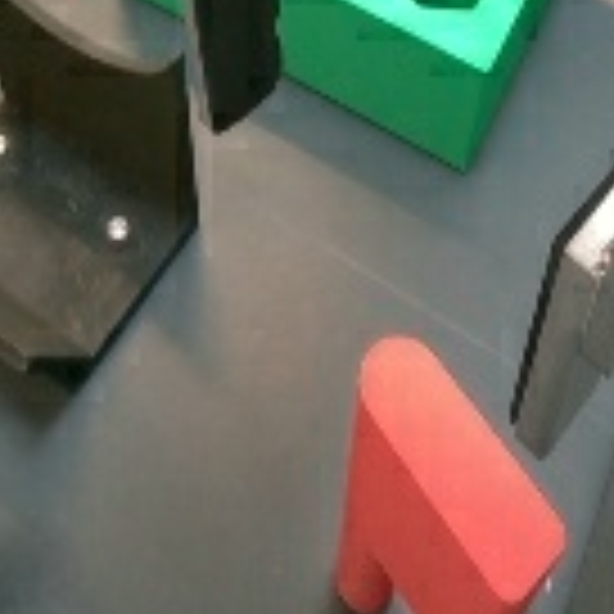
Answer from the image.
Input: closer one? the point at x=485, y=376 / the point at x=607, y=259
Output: the point at x=607, y=259
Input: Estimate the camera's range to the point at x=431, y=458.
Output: 177 millimeters
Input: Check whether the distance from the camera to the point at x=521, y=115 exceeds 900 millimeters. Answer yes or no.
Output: no
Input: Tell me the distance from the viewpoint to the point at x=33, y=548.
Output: 268 millimeters
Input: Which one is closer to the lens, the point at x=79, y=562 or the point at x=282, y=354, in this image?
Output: the point at x=79, y=562
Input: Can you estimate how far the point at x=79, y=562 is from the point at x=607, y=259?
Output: 222 millimeters
